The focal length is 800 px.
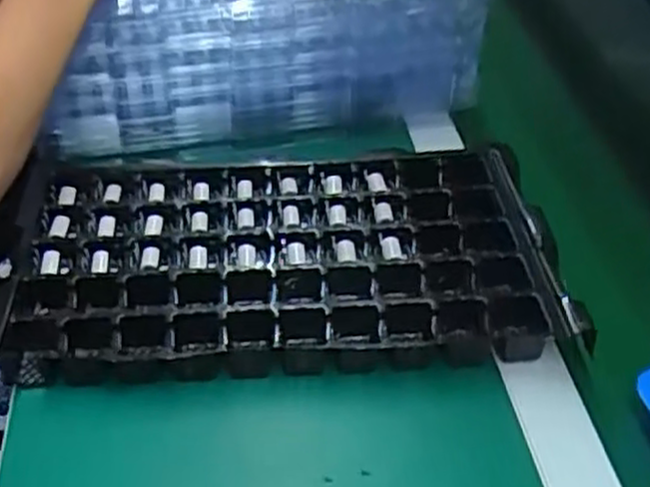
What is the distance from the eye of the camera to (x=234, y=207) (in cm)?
57.1

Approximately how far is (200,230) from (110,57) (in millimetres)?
153

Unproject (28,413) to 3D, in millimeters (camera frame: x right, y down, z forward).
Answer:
(-177, 101, 460)

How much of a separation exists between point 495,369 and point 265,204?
7.93 inches

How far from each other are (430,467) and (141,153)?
0.346 m

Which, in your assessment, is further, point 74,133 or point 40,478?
point 74,133

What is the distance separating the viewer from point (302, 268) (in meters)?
0.526

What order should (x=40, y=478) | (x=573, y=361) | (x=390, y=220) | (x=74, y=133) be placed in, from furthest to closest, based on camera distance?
1. (x=74, y=133)
2. (x=390, y=220)
3. (x=573, y=361)
4. (x=40, y=478)

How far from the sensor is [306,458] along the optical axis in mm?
432

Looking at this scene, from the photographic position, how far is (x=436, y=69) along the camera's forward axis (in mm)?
673

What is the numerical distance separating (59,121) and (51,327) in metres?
0.222

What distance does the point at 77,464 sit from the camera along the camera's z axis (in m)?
0.434

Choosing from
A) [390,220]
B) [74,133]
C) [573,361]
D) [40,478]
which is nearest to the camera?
[40,478]

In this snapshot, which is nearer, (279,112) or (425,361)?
(425,361)

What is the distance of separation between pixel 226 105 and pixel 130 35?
92 mm

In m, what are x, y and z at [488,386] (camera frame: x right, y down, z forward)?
(0.098, 0.087, 0.480)

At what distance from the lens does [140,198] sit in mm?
584

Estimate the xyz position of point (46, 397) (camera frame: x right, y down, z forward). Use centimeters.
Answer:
(-16.9, 9.3, 46.8)

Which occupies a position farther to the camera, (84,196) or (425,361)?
(84,196)

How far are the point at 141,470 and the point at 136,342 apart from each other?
0.089 metres

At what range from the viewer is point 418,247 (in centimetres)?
54.1

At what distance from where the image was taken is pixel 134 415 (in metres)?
0.458

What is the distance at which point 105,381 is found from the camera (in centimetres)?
46.9
